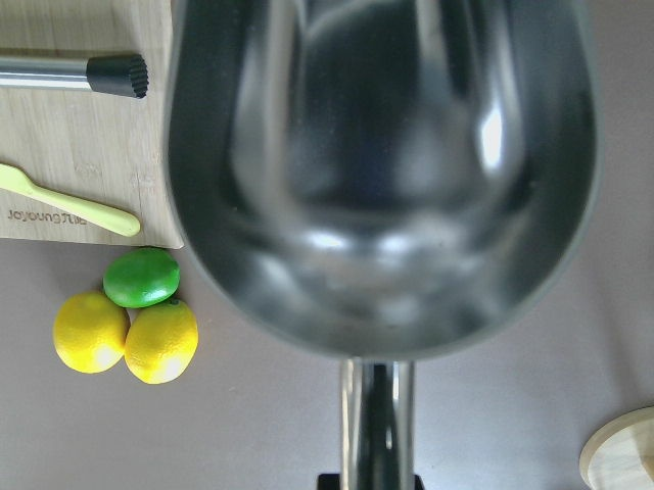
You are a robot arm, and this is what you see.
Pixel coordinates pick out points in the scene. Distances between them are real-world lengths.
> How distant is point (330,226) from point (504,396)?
about 440 mm
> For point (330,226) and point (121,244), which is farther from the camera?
point (121,244)
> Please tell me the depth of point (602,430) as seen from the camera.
about 534 mm
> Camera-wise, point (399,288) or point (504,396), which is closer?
point (399,288)
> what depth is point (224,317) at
about 482 mm
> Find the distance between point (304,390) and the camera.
about 521 mm
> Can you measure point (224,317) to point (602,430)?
about 442 mm
